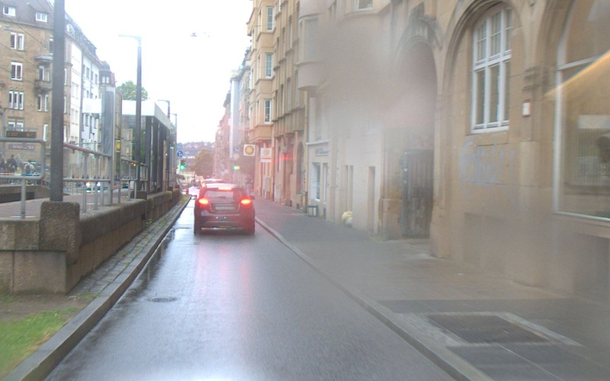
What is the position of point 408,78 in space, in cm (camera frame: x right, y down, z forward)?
(255, -264, 1969)

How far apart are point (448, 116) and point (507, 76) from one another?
7.75ft

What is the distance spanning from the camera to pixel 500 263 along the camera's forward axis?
13559 millimetres

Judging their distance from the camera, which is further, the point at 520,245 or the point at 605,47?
the point at 520,245

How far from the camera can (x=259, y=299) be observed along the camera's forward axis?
10.9m

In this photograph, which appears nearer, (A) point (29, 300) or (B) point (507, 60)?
(A) point (29, 300)

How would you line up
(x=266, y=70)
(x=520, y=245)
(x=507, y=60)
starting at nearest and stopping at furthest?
(x=520, y=245) → (x=507, y=60) → (x=266, y=70)

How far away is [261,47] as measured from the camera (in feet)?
191

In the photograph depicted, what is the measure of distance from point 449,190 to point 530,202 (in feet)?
14.0

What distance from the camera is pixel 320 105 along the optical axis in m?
34.4

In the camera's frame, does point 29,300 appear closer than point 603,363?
No

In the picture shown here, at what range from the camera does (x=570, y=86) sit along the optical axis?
1136 centimetres

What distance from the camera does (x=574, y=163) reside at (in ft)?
37.7

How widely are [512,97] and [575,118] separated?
1410mm

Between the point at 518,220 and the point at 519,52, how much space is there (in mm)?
2467

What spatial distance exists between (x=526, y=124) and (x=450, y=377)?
240 inches

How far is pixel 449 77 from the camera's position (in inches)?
614

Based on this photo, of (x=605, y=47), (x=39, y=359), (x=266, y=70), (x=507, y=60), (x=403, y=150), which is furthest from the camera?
(x=266, y=70)

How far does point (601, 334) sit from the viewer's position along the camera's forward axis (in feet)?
25.9

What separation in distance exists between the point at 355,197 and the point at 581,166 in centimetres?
1436

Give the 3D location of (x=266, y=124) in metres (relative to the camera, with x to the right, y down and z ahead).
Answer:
(-2.87, -4.65, 58.42)

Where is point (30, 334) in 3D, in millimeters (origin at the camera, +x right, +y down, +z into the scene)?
(-2611, 1310, 7547)

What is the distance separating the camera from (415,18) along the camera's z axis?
59.0 feet
